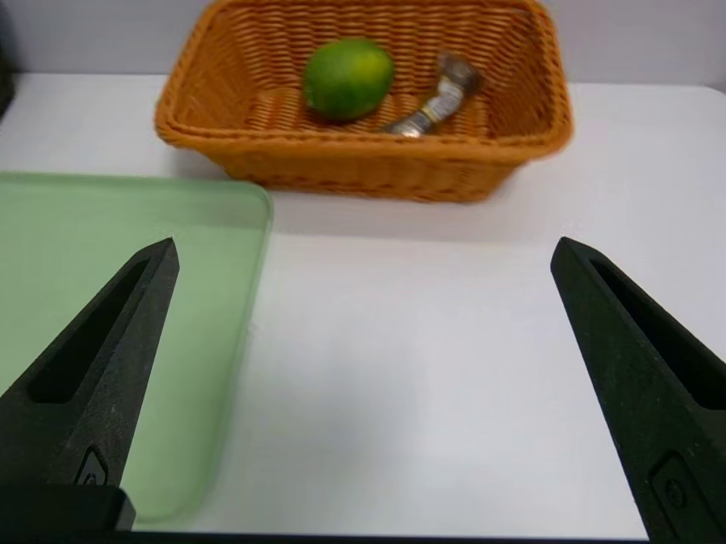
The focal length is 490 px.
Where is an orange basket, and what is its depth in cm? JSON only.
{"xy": [234, 115], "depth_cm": 44.9}
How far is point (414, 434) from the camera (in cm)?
30.5
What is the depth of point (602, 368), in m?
0.10
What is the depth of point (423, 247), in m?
0.39
